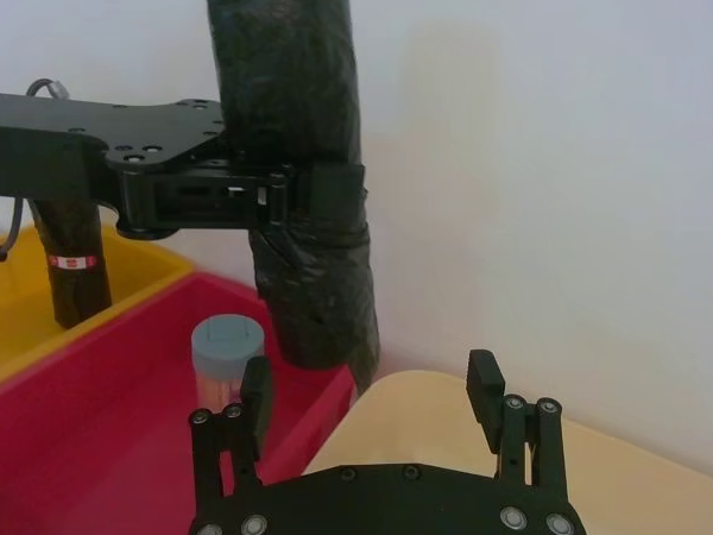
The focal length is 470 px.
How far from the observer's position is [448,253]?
1.032 feet

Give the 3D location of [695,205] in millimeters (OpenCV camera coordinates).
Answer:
(169, -31, 232)

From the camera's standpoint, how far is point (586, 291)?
28.0 centimetres

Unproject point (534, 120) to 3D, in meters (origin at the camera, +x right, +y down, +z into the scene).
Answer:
(0.096, -0.080, 0.254)

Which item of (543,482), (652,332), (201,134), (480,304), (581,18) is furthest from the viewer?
(480,304)

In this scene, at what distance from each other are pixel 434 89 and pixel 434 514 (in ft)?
0.773

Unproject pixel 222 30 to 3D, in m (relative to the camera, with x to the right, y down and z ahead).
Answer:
(-0.039, -0.069, 0.133)

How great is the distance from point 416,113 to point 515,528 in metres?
0.240

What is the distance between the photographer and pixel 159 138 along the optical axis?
15.8 cm

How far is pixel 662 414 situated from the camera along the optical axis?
11.39 inches

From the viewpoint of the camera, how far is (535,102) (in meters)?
0.249

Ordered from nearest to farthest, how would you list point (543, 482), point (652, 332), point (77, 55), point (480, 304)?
point (543, 482) < point (652, 332) < point (480, 304) < point (77, 55)

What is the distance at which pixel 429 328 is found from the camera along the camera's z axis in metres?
0.347

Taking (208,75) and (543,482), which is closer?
(543,482)

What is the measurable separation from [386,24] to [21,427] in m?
0.336

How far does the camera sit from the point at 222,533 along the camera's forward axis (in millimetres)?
99

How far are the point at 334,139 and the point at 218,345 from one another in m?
0.209

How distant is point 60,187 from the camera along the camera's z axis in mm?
160

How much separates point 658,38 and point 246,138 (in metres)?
0.195

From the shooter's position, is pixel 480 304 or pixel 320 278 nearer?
pixel 320 278

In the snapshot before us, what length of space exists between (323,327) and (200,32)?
0.264m

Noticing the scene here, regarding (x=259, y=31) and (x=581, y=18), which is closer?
(x=259, y=31)

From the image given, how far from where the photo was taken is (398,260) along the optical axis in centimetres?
33.7
